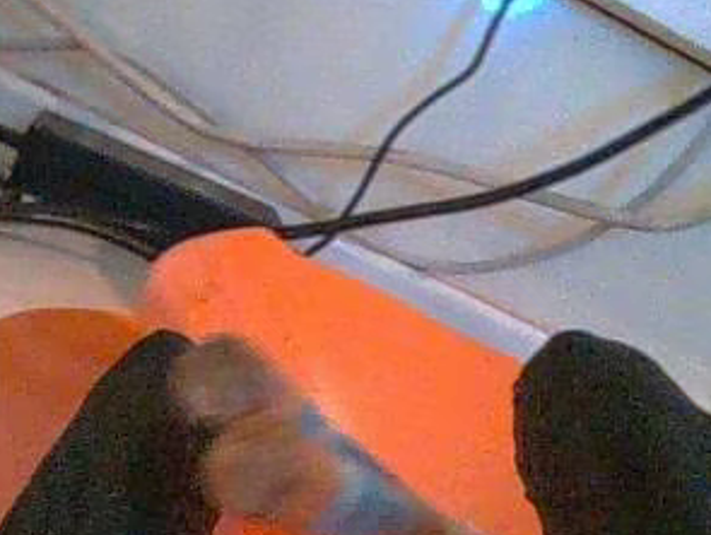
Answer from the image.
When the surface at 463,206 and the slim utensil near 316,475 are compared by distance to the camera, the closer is the slim utensil near 316,475.
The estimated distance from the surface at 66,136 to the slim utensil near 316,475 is 0.401 meters.
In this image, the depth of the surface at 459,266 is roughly 0.533 meters.
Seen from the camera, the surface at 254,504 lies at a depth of 0.076 meters.
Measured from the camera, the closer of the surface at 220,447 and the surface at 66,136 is the surface at 220,447.
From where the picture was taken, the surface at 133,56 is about 0.494 meters away.
